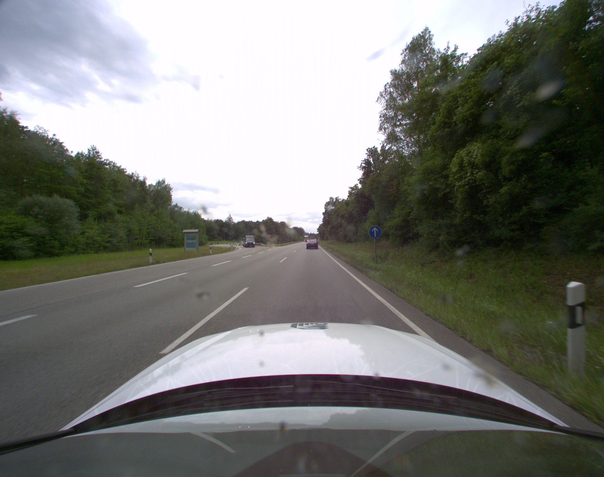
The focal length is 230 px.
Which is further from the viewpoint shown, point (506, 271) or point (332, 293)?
point (506, 271)

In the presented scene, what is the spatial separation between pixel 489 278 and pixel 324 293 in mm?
5326

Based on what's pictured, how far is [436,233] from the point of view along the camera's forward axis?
11439 mm

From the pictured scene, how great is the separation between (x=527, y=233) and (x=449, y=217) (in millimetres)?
3125

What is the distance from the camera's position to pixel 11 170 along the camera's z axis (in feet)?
94.4

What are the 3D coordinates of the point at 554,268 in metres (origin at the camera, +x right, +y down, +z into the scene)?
(6.79, 0.84, 6.18)

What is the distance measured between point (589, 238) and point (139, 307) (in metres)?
11.4

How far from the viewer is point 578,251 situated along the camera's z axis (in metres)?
6.09

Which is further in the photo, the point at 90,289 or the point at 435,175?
the point at 435,175

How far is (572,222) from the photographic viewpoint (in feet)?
19.9

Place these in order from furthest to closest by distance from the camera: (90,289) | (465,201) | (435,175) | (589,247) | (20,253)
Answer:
(20,253) → (435,175) → (465,201) → (90,289) → (589,247)

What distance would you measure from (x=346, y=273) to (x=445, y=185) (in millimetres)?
5951

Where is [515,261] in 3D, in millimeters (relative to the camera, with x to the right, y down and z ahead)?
(6690, 776, 7239)

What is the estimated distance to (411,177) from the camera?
12.2 m

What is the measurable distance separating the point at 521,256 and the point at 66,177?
144 feet

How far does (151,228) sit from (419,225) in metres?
49.0

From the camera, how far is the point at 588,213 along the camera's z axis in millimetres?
5617

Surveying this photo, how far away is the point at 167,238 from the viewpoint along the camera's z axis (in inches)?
1876

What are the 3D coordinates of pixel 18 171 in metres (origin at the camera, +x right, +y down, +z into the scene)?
(-32.72, -7.39, 25.71)

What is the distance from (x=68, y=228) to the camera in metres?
24.9

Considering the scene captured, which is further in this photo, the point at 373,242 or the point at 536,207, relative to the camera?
the point at 373,242

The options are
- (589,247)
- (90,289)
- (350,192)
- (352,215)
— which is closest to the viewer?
(589,247)

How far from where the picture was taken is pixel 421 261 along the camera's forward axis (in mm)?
11684
